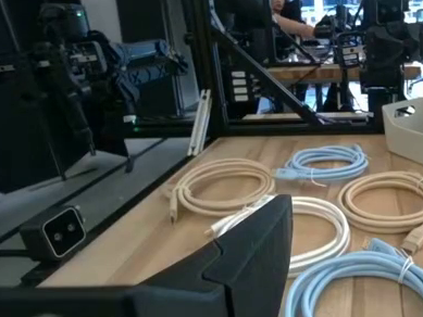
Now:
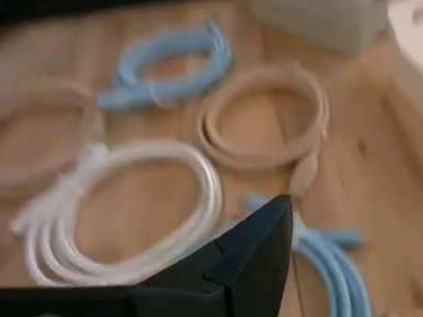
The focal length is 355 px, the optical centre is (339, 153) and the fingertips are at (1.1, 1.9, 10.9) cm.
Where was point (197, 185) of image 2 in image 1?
[332, 228]
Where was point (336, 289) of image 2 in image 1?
out of view
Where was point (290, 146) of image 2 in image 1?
[406, 217]
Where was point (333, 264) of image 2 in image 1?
out of view
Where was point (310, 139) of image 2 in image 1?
out of view
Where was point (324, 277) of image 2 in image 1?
out of view
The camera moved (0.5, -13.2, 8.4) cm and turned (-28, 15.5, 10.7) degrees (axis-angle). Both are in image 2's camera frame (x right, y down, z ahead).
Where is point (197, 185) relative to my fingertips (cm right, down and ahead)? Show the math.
In image 1: (332, 228)
Lens distortion: small
With the camera's turn undone = (332, 228) rotated by (28, -15.5, -10.7) degrees = (229, 60)
Parallax in y = 60 - 185 = -125 px
Pixels from centre = 60 - 153 = -93 px
Depth = (focal length * move down - pixels from centre * move ahead) / parallax = (355 * (-13.2) - (-93) * 8.4) / (-125) = (-4686 - (-781.2)) / (-125) = -3904.8 / (-125) = 31.2 cm
Right of the camera = (x - centre x) * depth / focal length = (197 - 339) * 31.2 / 355 = -12.5 cm
Down from the camera = (y - centre y) * depth / focal length = (185 - 153) * 31.2 / 355 = 2.8 cm
From the fingertips = (right, down, depth) - fingertips = (-12.5, 2.8, 31.2) - (1.1, 1.9, 10.9) = (-13.6, 0.9, 20.3) cm
If I closed now, would that point be between the fingertips? no
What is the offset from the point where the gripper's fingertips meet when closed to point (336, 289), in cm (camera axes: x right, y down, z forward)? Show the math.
In image 1: out of view, so can't triangulate
Estimated depth ~ 24.1 cm
Right of the camera = (x - centre x) * depth / focal length = (336 - 339) * 24.1 / 355 = -0.2 cm
Down from the camera = (y - centre y) * depth / focal length = (289 - 153) * 24.1 / 355 = 9.2 cm
From the fingertips = (right, down, depth) - fingertips = (-0.2, 9.2, 24.1) - (1.1, 1.9, 10.9) = (-1.3, 7.3, 13.2) cm
If I closed now, would that point be between the fingertips? no
